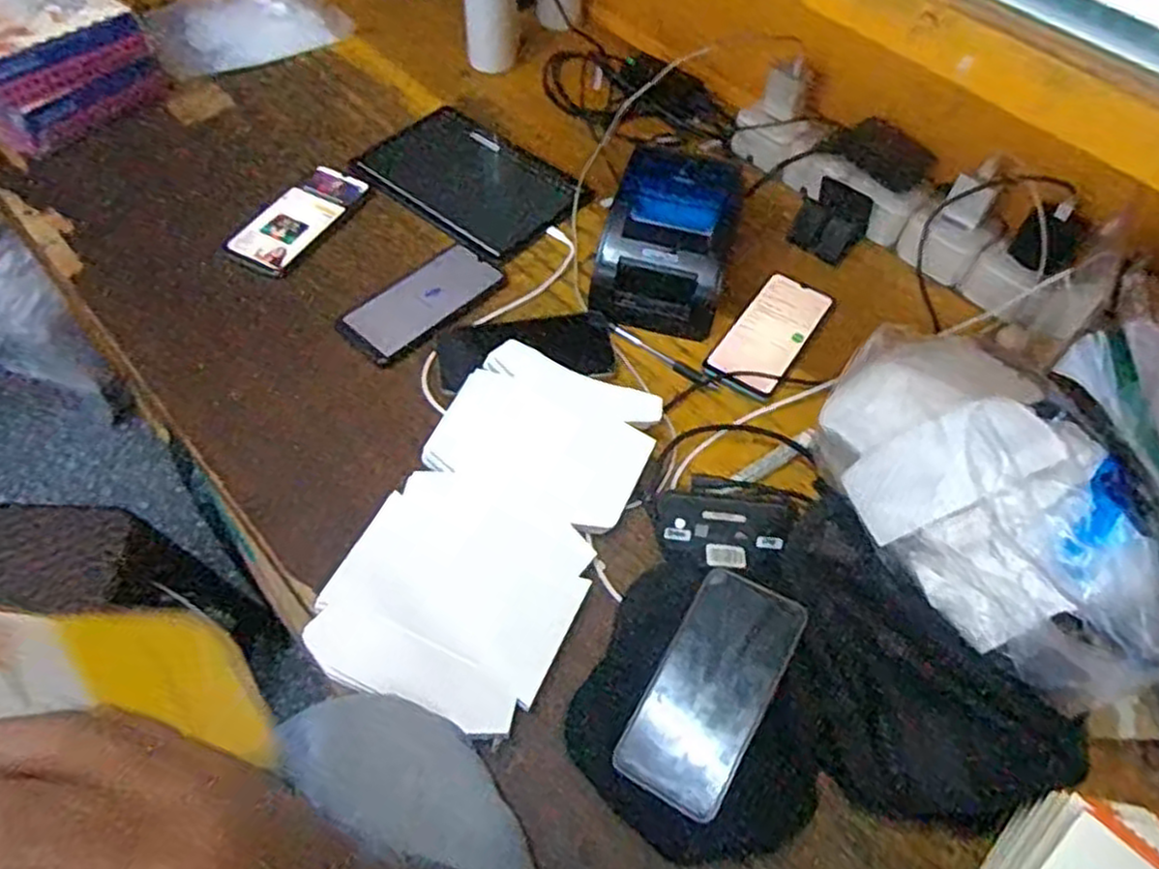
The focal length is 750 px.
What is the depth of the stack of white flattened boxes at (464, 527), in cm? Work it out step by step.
Opposite edges: (563, 367), (399, 698)
Actual size across the view: about 30.3 cm
Size in pixels = sqrt((563 - 399)^2 + (698 - 367)^2) = 369 px
Distance = focal length * actual size / size in pixels = 750 * 30.3 / 369 = 61.6 cm
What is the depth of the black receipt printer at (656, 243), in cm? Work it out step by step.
Opposite edges: (688, 154), (642, 329)
Actual size across the view: about 18.2 cm
Size in pixels = sqrt((688 - 642)^2 + (329 - 154)^2) = 181 px
Distance = focal length * actual size / size in pixels = 750 * 18.2 / 181 = 75.4 cm
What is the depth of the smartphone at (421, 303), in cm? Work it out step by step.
Opposite edges: (357, 346), (486, 261)
Actual size across the view: about 15.7 cm
Size in pixels = sqrt((486 - 357)^2 + (346 - 261)^2) = 154 px
Distance = focal length * actual size / size in pixels = 750 * 15.7 / 154 = 76.5 cm
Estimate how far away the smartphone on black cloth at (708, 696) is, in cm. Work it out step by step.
Opposite edges: (760, 584), (657, 798)
Actual size across the view: about 16.6 cm
Size in pixels = sqrt((760 - 657)^2 + (798 - 584)^2) = 237 px
Distance = focal length * actual size / size in pixels = 750 * 16.6 / 237 = 52.5 cm
